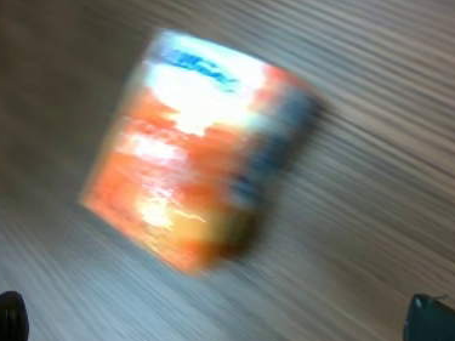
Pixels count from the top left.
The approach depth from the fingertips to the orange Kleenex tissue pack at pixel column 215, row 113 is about 4.6cm.
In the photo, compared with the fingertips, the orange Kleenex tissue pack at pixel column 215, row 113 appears higher.
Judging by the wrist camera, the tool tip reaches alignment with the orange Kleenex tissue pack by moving up.
